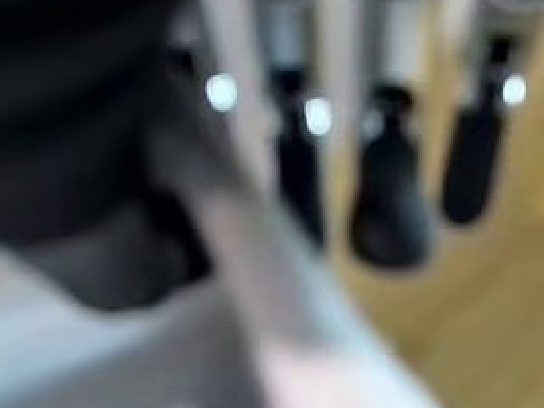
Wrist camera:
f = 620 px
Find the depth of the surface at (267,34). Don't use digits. Eleven centimetres.
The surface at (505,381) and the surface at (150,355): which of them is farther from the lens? The surface at (505,381).
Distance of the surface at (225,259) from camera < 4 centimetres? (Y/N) N.
